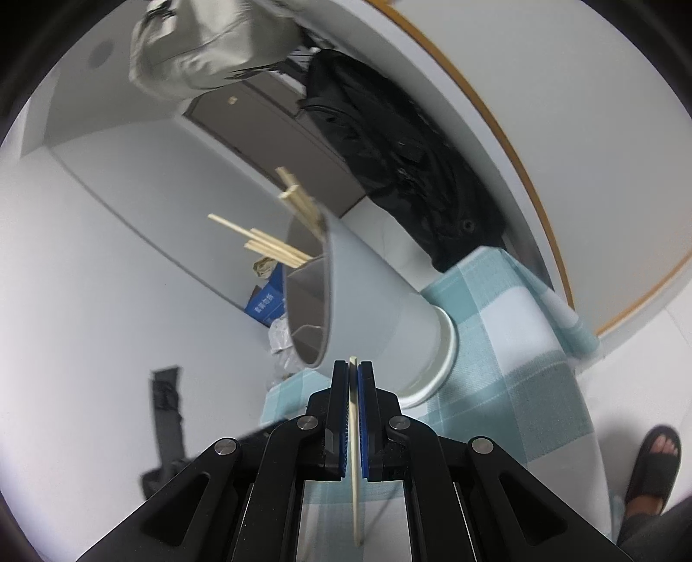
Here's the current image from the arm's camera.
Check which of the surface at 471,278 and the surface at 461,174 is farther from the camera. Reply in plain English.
The surface at 461,174 is the more distant one.

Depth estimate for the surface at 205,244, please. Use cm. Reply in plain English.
About 147.6 cm.

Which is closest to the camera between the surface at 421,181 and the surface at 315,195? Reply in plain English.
It's the surface at 421,181.

